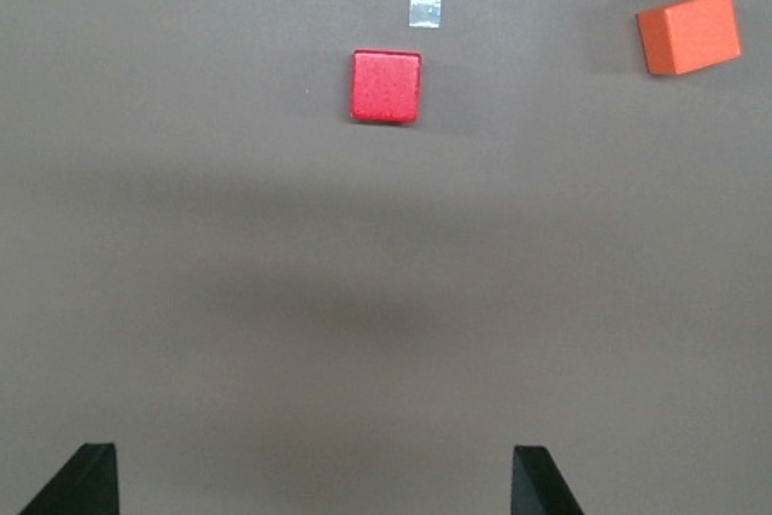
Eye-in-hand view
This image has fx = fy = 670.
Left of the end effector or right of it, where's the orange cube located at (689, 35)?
Right, as far as I can tell.
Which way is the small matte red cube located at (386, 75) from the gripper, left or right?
Should be right.
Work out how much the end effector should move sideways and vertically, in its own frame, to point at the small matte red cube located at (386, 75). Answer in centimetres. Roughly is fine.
Shift 3cm right and 13cm up.
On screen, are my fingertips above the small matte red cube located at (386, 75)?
No.
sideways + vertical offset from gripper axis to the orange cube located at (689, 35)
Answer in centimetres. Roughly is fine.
Go 25cm right and 16cm up.
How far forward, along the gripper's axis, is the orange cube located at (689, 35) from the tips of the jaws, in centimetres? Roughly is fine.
33cm.
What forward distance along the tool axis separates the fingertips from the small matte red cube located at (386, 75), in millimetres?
329mm along the approach axis.
